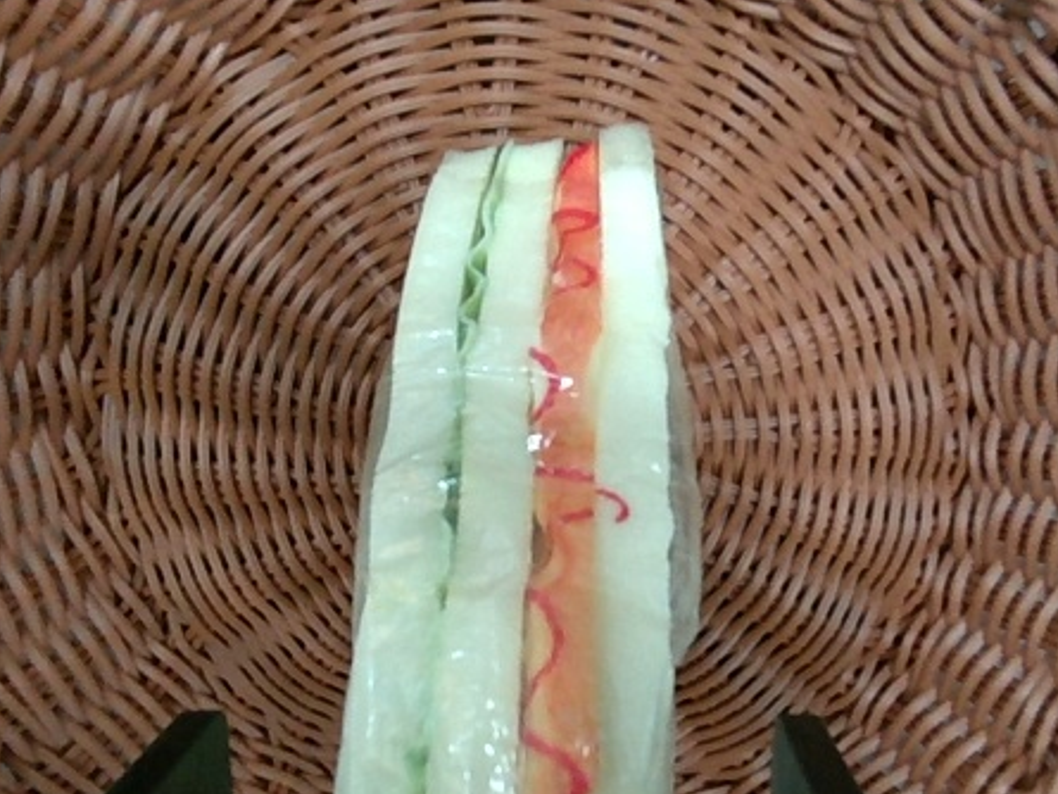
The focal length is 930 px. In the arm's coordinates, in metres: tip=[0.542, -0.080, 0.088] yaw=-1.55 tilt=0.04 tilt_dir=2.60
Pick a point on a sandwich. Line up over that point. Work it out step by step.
Sandwich: pixel (521, 562)
Spot straight below the gripper: (508, 728)
Gap right in the image ≈ 0.004 m
Gap up in the image ≈ 0.037 m
Image right, in the arm's axes = (cos(yaw), sin(yaw)) = (cos(-1.55), sin(-1.55)) = (0.021, -1.000)
Image up, in the arm's axes = (-sin(yaw), cos(yaw)) = (1.000, 0.021)
Move = gap right × image right + gap up × image up = 0.004 × (0.021, -1.000) + 0.037 × (1.000, 0.021) = (0.037, -0.003) m
Target = tip + move = (0.542, -0.080) + (0.037, -0.003) = (0.579, -0.083) m
Length of the move = √(0.037² + (-0.003)²) = 0.037 m
Lined up before moving (within 0.02 m)? 0.037 ≥ 0.02, so no
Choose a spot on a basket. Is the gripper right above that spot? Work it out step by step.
Basket: pixel (954, 324)
Spot straight below the gripper: (508, 728)
Gap right in the image ≈ 0.102 m
Gap up in the image ≈ 0.065 m
Image right, in the arm's axes = (cos(yaw), sin(yaw)) = (cos(-1.55), sin(-1.55)) = (0.021, -1.000)
Image up, in the arm's axes = (-sin(yaw), cos(yaw)) = (1.000, 0.021)
Move = gap right × image right + gap up × image up = 0.102 × (0.021, -1.000) + 0.065 × (1.000, 0.021) = (0.067, -0.101) m
Target = tip + move = (0.542, -0.080) + (0.067, -0.101) = (0.609, -0.181) m
Length of the move = √(0.067² + (-0.101)²) = 0.121 m
Lined up (within 0.02 m)? 0.121 ≥ 0.02, so no
